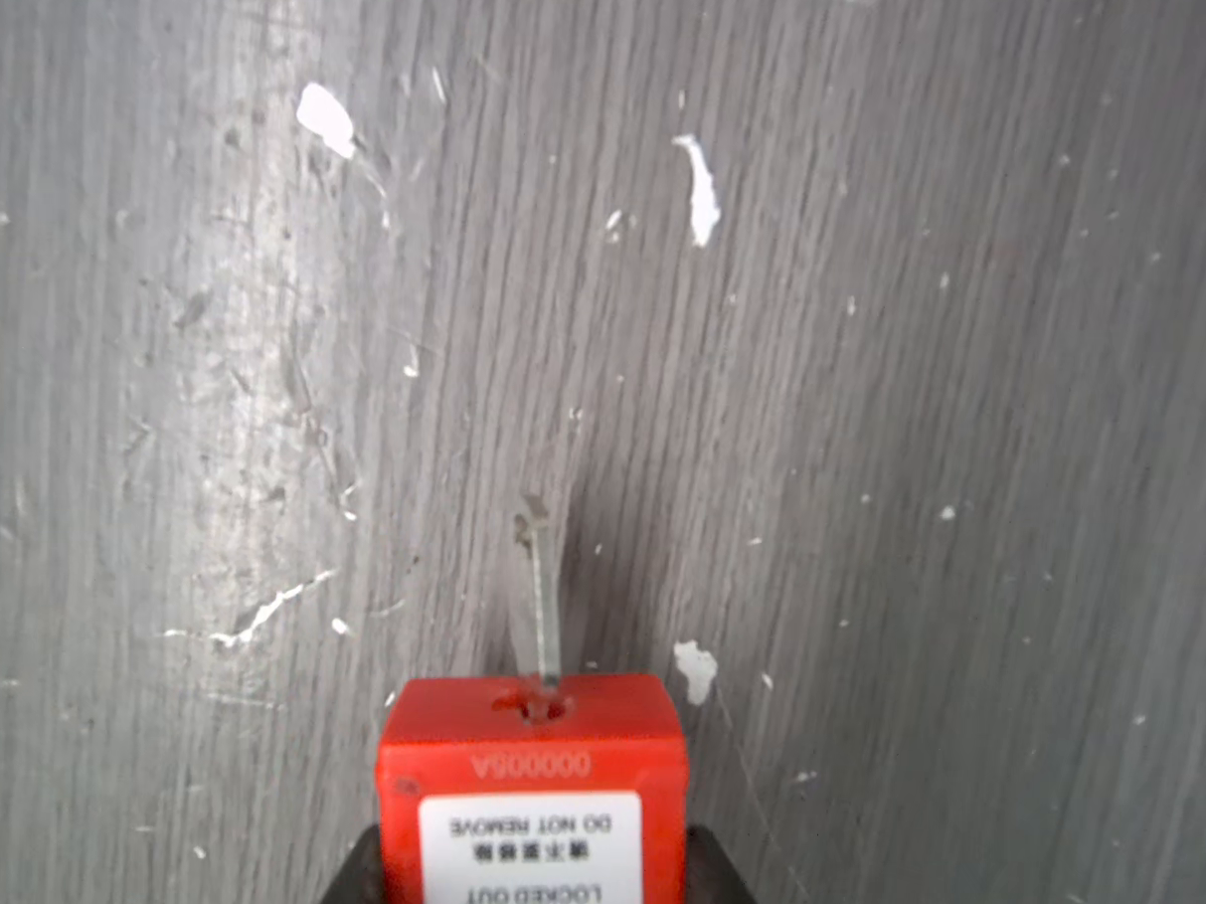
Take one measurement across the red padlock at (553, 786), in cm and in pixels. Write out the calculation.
Actual size: about 3.8 cm
Endpoints: (376, 786), (687, 786)
Apparent size = 687 - 376 = 311 px
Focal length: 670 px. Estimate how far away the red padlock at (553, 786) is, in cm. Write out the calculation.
Depth = focal length * actual size / apparent size = 670 * 3.8 / 311 = 8.2 cm
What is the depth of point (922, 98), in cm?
10.5
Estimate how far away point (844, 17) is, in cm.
10.4
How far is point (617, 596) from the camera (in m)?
0.116
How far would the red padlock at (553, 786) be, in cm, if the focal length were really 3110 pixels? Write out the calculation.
Depth = focal length * actual size / apparent size = 3110 * 3.8 / 311 = 38.0 cm
